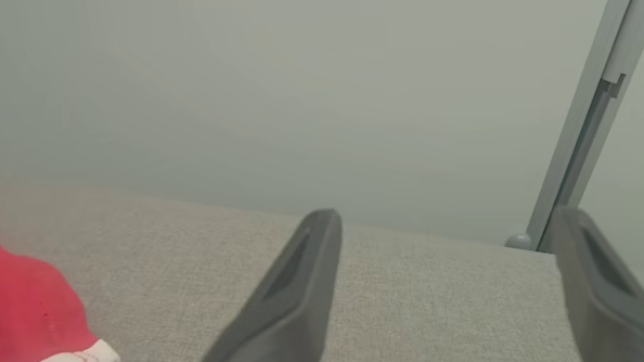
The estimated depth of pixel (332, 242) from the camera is 100mm.
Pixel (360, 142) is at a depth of 698mm.
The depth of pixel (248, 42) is 656mm.
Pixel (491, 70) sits 650mm from the camera.
